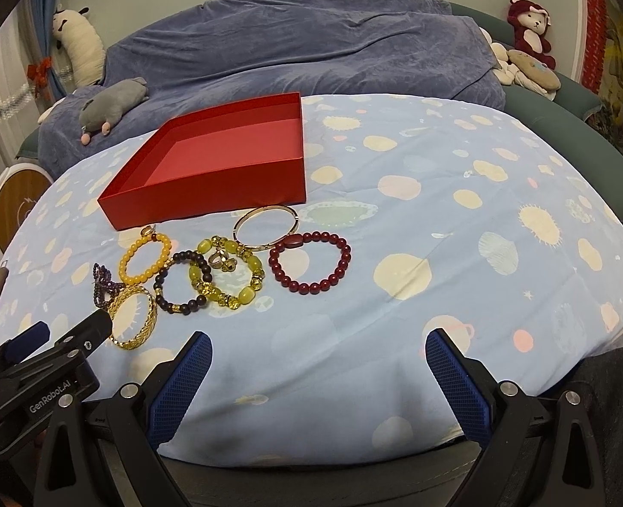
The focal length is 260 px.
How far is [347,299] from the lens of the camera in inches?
7.25

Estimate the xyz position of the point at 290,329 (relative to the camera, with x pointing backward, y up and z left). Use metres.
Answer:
(-0.173, -0.051, 0.015)

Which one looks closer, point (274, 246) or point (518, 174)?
point (274, 246)

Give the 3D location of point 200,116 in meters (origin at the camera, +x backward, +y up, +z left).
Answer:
(-0.390, 0.237, 0.193)

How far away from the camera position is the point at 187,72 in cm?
104.7

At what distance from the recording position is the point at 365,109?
1.433ft

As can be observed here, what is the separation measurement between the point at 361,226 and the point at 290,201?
75mm

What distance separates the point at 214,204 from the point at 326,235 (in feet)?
0.39

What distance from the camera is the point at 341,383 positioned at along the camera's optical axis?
14.5 centimetres

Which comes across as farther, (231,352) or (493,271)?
(493,271)

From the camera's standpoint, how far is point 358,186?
271mm

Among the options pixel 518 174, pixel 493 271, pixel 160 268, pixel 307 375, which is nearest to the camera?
pixel 307 375

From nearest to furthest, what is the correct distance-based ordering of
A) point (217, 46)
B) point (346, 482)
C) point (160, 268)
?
point (346, 482) → point (160, 268) → point (217, 46)

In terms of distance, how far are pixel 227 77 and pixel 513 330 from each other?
4.444 feet

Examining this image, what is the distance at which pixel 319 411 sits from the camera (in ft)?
0.45

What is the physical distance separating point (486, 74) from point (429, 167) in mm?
1158

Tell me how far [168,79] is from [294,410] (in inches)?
63.14

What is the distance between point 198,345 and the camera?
0.330 ft

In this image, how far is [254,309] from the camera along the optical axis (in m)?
0.19

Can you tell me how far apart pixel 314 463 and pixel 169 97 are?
1367mm

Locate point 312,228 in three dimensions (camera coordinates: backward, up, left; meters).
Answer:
(-0.235, 0.022, -0.001)

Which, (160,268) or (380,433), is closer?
(380,433)

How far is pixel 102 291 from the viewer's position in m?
0.20
